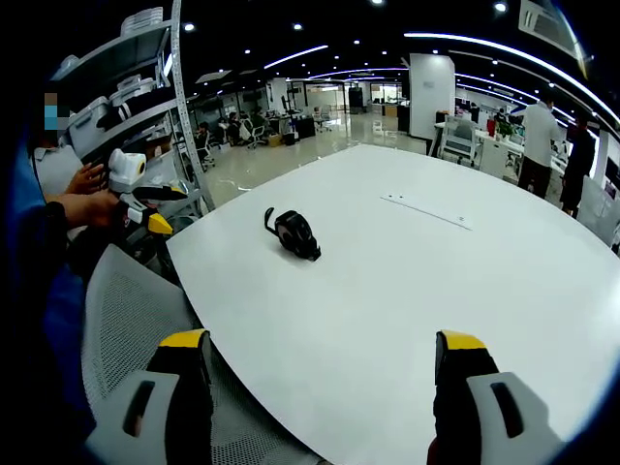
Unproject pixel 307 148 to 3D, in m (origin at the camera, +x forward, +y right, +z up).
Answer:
(4.258, -0.231, 1.973)

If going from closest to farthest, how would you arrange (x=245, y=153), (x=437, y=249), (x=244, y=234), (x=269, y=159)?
(x=437, y=249) < (x=244, y=234) < (x=269, y=159) < (x=245, y=153)

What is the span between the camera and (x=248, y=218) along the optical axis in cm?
59.2

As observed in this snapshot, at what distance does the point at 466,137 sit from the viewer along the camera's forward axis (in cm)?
193.5

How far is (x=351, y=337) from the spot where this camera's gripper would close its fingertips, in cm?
18.5

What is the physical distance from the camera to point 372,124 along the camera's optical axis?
537.7 cm

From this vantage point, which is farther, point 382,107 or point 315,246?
point 382,107

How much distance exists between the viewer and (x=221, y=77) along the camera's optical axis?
464.2 cm

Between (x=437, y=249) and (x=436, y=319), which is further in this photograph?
(x=437, y=249)

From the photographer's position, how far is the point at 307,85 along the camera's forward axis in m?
5.47

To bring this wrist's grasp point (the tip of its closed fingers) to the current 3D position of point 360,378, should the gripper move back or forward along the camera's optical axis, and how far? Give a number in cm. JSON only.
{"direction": "forward", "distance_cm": 10.4}

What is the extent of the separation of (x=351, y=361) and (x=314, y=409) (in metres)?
0.09

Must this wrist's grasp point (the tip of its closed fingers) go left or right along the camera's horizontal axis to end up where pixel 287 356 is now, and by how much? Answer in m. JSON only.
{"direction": "left", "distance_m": 0.050}

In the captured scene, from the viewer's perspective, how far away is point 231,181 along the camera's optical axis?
3355 millimetres

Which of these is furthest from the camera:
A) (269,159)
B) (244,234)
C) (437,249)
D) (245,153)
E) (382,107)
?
(382,107)

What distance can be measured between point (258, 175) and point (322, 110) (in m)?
3.77

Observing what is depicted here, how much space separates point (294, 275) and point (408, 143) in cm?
491.1

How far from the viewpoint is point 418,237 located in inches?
17.43

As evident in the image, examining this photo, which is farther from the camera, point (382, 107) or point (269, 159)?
point (382, 107)

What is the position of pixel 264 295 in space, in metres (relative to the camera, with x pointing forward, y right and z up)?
(0.362, -0.098, -0.107)

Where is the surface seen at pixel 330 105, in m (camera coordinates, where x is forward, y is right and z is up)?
(5.650, 0.413, 4.285)

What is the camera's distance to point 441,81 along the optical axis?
125.39 inches

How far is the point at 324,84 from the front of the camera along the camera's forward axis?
5476mm

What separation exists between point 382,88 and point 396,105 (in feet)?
3.11

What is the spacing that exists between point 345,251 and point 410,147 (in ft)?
14.60

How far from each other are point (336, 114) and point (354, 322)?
6.83 meters

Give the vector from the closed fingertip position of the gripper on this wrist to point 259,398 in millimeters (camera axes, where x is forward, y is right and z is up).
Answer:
(87, -86, -161)
